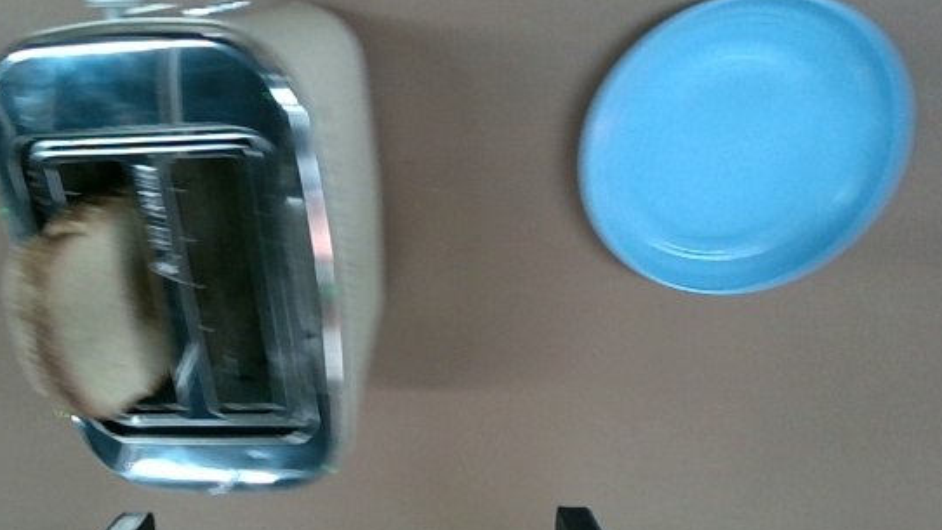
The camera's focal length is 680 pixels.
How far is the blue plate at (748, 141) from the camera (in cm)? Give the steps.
True size ≈ 20.2 cm
Edge pixels: (583, 142), (909, 142)
Size in the image = 909 − 583 = 326 px
Distance = focal length × true size ÷ size in the image = 680 × 20.2 ÷ 326 = 42.1 cm
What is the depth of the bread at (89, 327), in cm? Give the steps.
True size ≈ 10.0 cm
Edge pixels: (60, 213), (112, 417)
Size in the image = √((112 − 60)² + (417 − 213)²) = 211 px
Distance = focal length × true size ÷ size in the image = 680 × 10.0 ÷ 211 = 32.2 cm
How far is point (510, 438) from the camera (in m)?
0.565
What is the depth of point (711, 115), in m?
0.433
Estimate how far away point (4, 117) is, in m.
0.289
